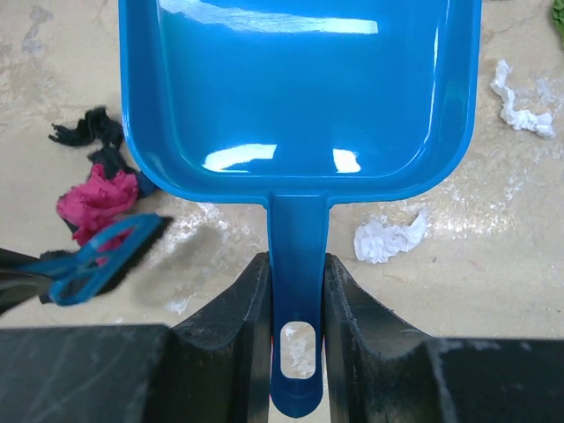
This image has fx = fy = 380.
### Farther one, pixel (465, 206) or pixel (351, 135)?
Pixel (465, 206).

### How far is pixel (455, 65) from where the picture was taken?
12.6 centimeters.

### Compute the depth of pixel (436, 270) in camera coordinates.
32.8 centimeters.

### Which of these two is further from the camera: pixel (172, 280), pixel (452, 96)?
Pixel (172, 280).

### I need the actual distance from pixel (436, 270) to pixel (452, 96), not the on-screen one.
23.3 centimeters.

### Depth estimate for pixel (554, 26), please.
33.3 centimeters.

